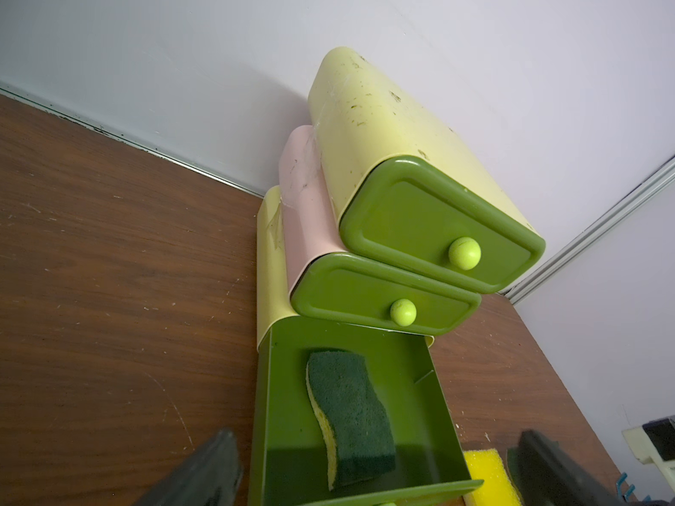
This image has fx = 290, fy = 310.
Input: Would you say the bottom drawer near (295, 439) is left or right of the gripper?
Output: Left.
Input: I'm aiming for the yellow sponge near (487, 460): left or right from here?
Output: Right.
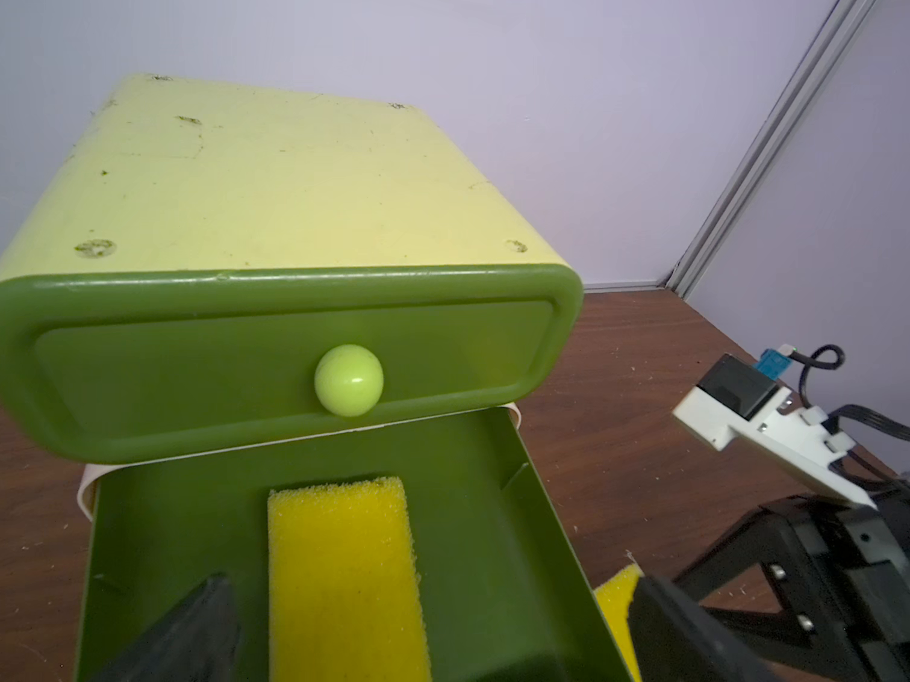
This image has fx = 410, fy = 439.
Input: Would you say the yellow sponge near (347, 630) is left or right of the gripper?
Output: Left.
